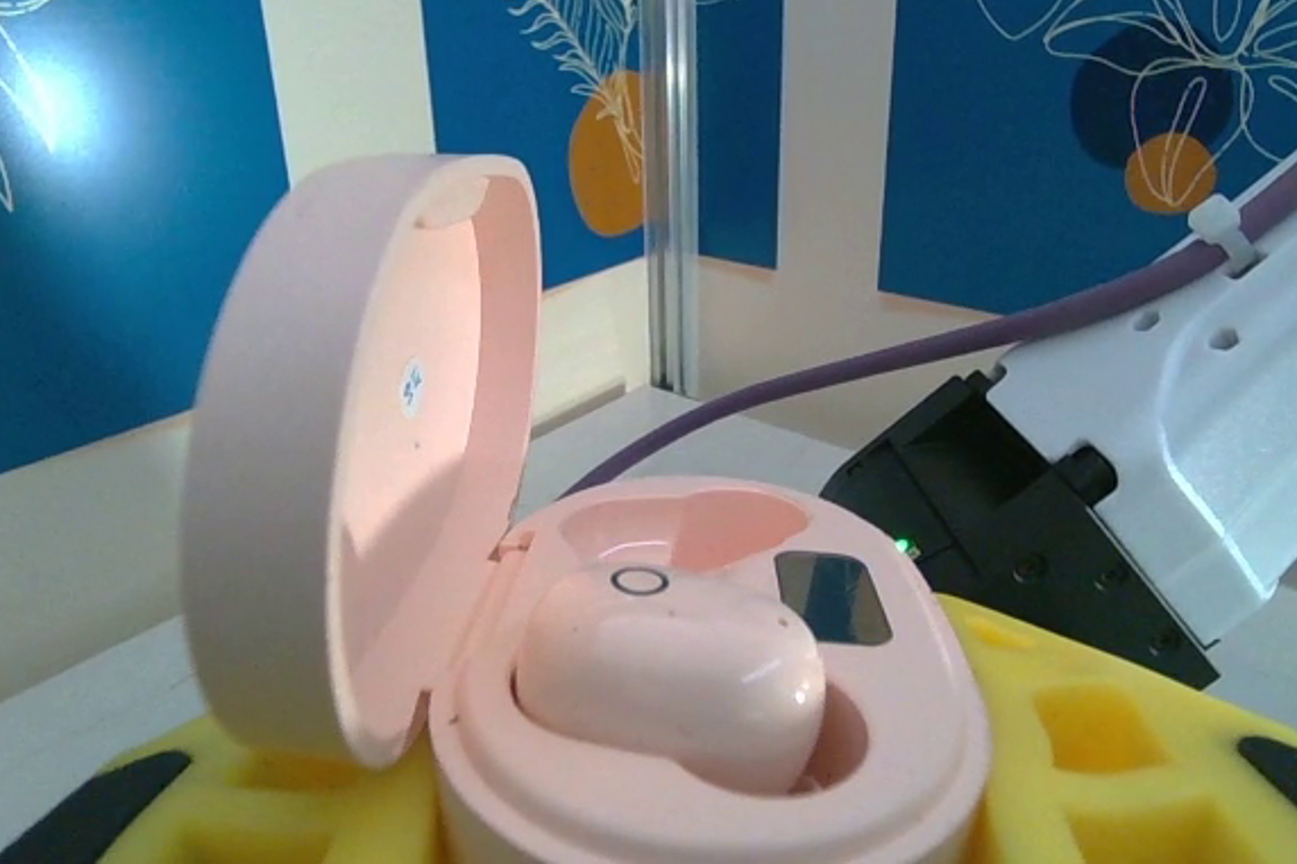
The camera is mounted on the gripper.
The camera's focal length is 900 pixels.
**As the camera sees it, how much left or right, up or down, and forward or back does the lid located at 325,524 need to travel to get to the pink oval plastic charging case located at 300,649?**
left by 0.002 metres / down by 0.007 metres / forward by 0.002 metres

**Which vertical direction in the frame gets the seated earbud over to the lid?**
up

**in this photo, which way does the seated earbud have to slide to end up at the pink oval plastic charging case located at 300,649: right or left?**
left

